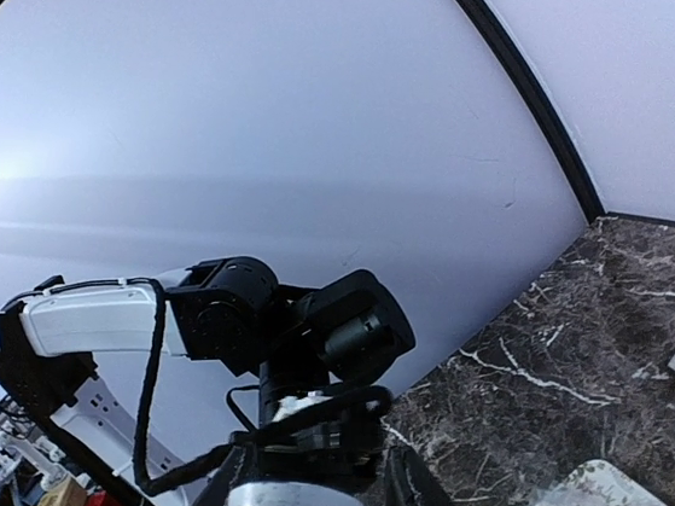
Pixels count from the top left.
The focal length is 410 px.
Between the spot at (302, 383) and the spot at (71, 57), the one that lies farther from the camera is the spot at (71, 57).
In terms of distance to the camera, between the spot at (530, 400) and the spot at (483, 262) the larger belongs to the spot at (483, 262).
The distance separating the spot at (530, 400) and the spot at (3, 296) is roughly 31.6 inches.
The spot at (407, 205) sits 24.6 inches from the camera.
